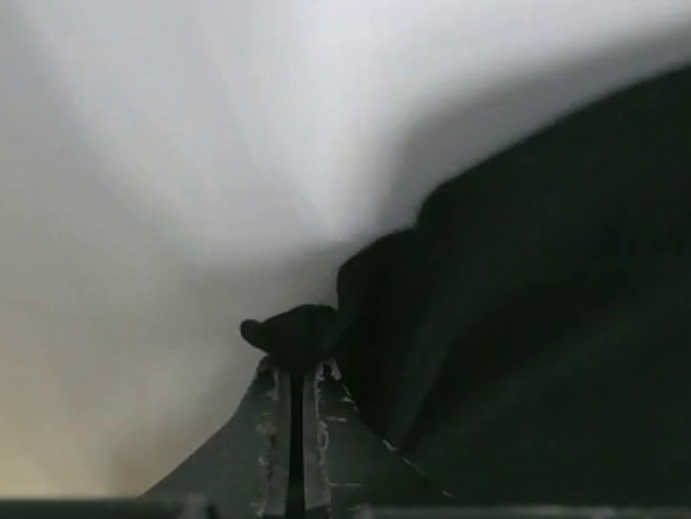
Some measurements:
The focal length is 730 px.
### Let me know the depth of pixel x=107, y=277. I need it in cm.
13.3 centimeters.

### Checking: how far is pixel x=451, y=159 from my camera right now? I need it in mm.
Close to 135 millimeters.

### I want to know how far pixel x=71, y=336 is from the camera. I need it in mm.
Looks like 137 millimeters.

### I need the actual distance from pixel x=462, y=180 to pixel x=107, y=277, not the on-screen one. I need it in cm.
Just about 6.8 centimeters.

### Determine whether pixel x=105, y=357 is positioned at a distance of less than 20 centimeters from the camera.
Yes.

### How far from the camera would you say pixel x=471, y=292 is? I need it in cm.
It's about 14.5 centimeters away.

